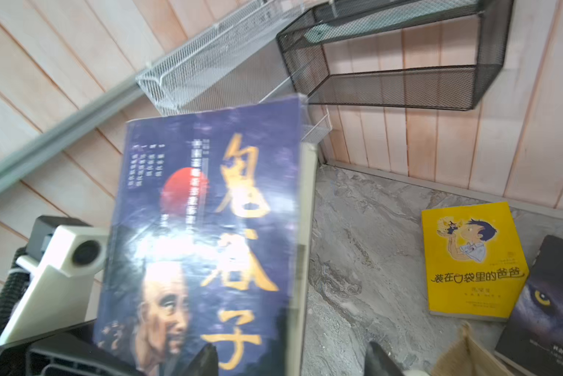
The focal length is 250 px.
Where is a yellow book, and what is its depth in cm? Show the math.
Pixel: (474, 259)
Endpoints: (472, 206), (481, 318)
Size in the image = √((481 − 472)² + (318 − 206)²) = 112 px
Real size ≈ 20.7 cm
Distance = focal length × real size / size in the image = 250 × 20.7 / 112 = 46.2 cm
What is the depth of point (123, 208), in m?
0.182
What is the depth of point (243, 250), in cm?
15.2
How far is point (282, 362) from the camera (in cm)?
13.8
